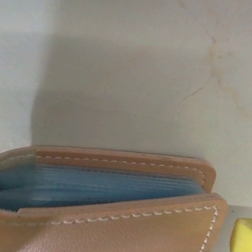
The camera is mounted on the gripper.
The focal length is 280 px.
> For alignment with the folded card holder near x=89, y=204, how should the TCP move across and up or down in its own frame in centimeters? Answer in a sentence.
Slide 0.5 centimetres left and 1.7 centimetres up.
